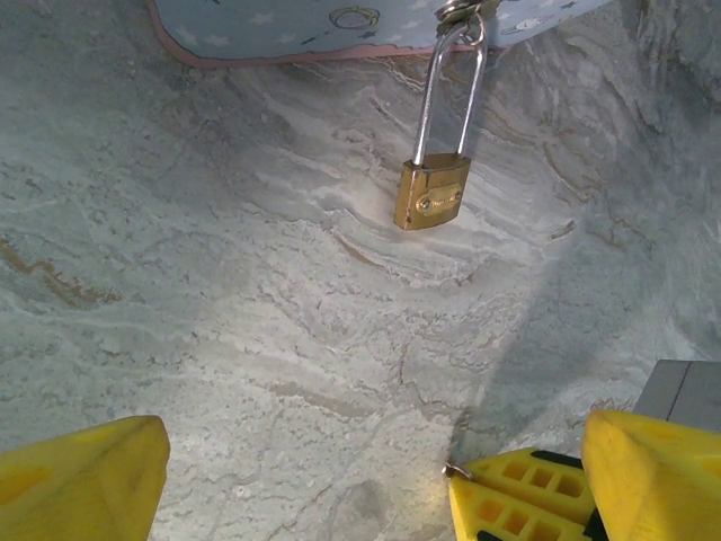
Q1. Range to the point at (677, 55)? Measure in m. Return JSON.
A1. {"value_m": 0.311}

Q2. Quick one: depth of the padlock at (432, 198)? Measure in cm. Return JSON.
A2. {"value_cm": 16.9}

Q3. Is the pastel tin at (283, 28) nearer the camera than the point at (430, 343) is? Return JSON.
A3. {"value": true}

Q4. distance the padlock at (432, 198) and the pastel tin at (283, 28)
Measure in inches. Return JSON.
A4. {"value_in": 3.1}

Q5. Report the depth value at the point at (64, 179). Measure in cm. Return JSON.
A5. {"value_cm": 11.9}

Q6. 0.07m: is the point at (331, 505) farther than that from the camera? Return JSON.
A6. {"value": true}

